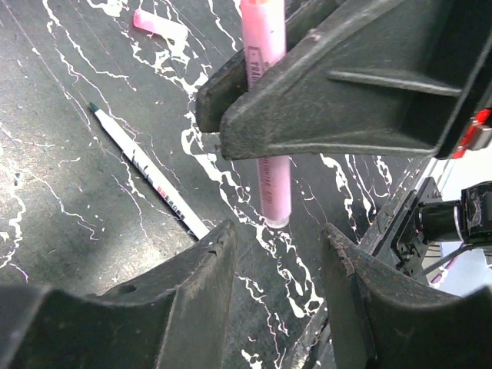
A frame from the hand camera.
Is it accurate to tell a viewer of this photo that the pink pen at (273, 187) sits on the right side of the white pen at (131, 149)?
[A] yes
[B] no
A

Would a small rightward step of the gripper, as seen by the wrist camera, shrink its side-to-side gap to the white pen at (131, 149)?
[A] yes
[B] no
B

